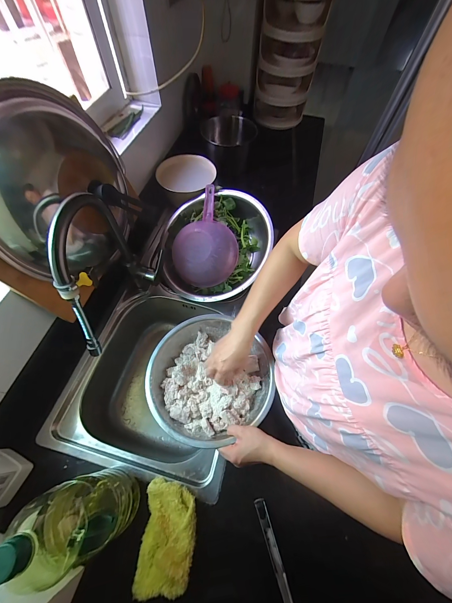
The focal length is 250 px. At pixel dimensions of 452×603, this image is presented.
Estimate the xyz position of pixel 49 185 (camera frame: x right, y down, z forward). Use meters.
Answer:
(-0.362, -0.239, 0.510)

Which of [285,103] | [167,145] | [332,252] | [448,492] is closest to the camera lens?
[448,492]

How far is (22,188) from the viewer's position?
1.536 ft

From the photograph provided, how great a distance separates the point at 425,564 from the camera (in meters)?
0.263

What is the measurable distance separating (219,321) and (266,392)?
19.9cm

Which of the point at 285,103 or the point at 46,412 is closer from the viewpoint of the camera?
the point at 46,412

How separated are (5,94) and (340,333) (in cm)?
71.2

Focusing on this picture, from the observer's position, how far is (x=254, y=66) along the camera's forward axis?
45.42 inches

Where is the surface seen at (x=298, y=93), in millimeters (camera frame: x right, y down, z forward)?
(389, -1109, 1328)

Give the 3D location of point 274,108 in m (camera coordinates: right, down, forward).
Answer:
(0.262, -1.031, 1.330)

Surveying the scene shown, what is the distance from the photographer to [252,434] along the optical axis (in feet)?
1.511

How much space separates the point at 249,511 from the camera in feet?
1.679

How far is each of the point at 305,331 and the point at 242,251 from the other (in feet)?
1.537

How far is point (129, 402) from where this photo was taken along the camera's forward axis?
0.768 metres

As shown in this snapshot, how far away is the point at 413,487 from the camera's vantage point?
0.817 ft

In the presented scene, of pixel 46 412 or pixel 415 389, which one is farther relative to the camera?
pixel 46 412

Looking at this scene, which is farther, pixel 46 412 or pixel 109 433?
pixel 109 433

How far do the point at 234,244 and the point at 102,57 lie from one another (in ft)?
1.901

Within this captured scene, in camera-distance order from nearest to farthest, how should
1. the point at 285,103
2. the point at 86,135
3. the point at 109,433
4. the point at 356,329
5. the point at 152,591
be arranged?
the point at 356,329 → the point at 152,591 → the point at 86,135 → the point at 109,433 → the point at 285,103

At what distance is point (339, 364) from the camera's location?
322 mm

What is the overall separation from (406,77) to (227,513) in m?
1.809

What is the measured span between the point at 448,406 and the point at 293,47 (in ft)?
5.977

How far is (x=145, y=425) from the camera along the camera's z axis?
2.418 ft
